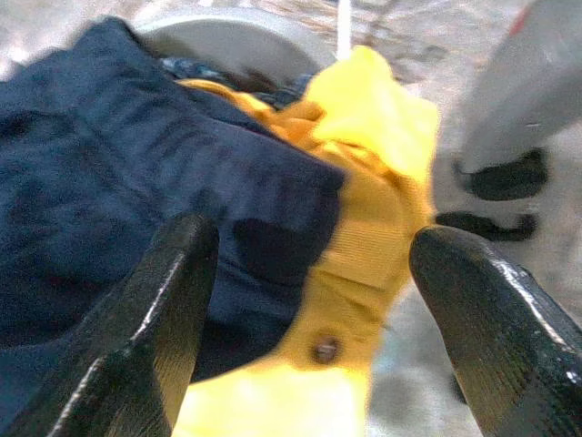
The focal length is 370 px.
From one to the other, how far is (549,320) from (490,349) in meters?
0.013

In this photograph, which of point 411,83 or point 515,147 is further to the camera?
point 411,83

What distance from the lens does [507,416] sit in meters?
0.064

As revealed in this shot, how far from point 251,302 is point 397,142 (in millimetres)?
111

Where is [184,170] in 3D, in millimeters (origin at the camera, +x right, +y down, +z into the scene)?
(-38, -16, 129)

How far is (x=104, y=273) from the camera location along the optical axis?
12.1cm

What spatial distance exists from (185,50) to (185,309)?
31.3 centimetres

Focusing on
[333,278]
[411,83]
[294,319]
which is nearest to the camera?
[294,319]

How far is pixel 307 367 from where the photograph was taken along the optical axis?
0.512 ft

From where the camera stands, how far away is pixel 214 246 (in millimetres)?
95

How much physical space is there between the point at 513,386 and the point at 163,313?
0.201 feet

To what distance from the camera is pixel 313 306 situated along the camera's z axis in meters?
0.160

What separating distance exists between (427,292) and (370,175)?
0.292 ft

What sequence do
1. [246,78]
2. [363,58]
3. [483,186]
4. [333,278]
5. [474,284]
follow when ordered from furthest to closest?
1. [483,186]
2. [246,78]
3. [363,58]
4. [333,278]
5. [474,284]

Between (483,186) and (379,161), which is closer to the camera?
(379,161)

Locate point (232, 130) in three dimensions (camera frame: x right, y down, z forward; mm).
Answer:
(-23, -32, 137)

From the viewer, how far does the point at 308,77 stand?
0.887 feet

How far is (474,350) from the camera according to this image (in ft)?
0.245

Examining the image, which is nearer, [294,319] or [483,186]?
[294,319]

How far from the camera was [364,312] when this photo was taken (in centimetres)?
17.4

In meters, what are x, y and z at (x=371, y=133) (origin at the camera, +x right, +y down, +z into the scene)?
(0.038, -0.041, 0.180)

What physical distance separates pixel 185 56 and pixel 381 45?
0.765 m

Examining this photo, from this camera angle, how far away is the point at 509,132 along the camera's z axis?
0.347 meters
